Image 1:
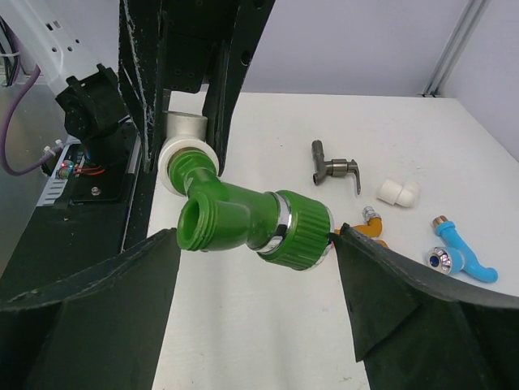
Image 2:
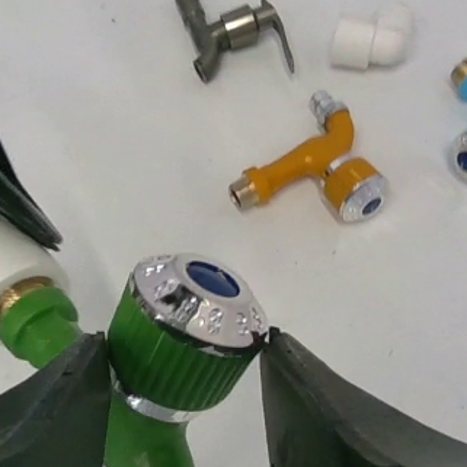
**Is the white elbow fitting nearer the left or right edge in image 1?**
right

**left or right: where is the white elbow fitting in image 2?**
right

